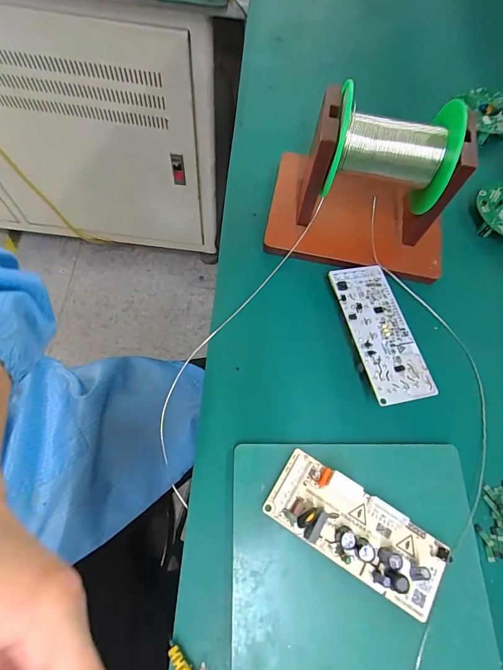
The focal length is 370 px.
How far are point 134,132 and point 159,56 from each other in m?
0.17

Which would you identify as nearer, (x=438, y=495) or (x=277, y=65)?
(x=438, y=495)

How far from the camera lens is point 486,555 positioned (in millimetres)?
223

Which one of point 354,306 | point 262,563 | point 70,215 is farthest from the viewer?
point 70,215

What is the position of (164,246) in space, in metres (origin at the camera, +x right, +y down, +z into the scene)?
(-0.246, -0.251, 1.035)

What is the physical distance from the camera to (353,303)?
264mm

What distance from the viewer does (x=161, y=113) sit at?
665 millimetres

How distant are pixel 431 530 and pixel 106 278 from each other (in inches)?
42.77

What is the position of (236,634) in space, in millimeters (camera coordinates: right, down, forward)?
(-8, 162, 198)

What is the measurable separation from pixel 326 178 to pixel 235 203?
0.303 feet

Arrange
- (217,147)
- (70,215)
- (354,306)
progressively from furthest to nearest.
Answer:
(70,215) > (217,147) > (354,306)

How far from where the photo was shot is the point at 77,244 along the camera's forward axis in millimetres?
1134

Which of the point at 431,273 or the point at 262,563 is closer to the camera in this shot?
the point at 262,563

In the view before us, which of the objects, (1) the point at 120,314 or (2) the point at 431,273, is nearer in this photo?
(2) the point at 431,273

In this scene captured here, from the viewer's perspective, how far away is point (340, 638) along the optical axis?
0.20 m

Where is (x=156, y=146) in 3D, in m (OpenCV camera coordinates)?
(-0.189, -0.376, 0.730)

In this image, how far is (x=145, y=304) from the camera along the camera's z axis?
1058 millimetres

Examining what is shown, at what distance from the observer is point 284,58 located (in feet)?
1.26

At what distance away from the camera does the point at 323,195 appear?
10.35 inches

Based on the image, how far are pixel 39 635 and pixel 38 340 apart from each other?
0.21 m

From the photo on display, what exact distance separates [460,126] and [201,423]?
0.24 m

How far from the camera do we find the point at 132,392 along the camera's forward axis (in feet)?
1.46
